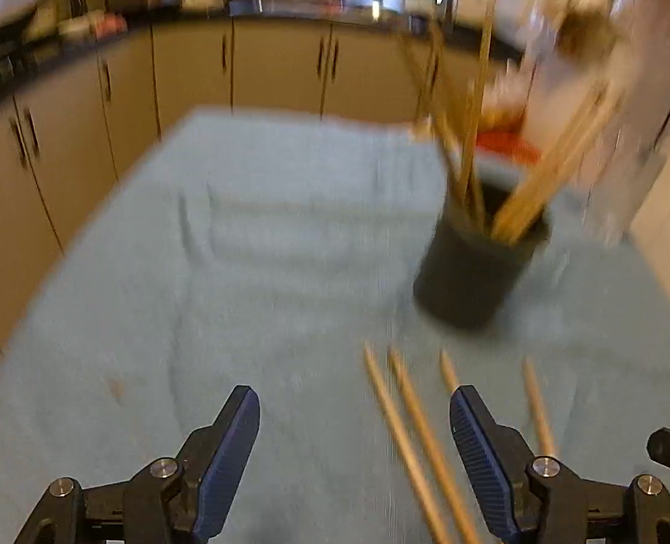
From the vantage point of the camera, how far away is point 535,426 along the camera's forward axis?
0.718 ft

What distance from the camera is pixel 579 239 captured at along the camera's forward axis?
0.401 meters

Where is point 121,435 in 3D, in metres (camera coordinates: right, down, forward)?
(-0.129, 0.094, 0.181)

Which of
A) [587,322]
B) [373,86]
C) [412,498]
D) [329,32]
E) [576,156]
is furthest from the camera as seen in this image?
[373,86]

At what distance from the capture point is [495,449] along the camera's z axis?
0.077m

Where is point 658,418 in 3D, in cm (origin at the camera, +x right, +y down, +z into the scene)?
(29.1, 12.7, 22.4)

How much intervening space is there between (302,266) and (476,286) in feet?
0.443

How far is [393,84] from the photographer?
128.1cm

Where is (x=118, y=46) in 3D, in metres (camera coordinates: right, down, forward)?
(-0.764, -0.796, 0.975)

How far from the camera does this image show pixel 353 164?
433 mm

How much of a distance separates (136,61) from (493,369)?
1521 mm

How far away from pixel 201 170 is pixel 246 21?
1.121m

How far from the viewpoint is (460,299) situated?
26.6 centimetres

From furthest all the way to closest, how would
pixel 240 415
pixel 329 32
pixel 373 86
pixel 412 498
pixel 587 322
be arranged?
1. pixel 373 86
2. pixel 329 32
3. pixel 587 322
4. pixel 412 498
5. pixel 240 415

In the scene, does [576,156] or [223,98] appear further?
[223,98]

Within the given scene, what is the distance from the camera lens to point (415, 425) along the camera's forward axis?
0.703 ft

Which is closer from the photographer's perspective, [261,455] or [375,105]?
[261,455]

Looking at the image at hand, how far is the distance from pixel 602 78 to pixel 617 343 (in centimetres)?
78.8

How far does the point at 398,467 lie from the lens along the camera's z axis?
0.193 meters

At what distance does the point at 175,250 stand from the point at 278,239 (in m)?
0.089

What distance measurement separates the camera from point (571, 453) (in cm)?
20.3

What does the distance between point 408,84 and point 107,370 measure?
1.380 meters

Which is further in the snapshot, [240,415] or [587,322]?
[587,322]
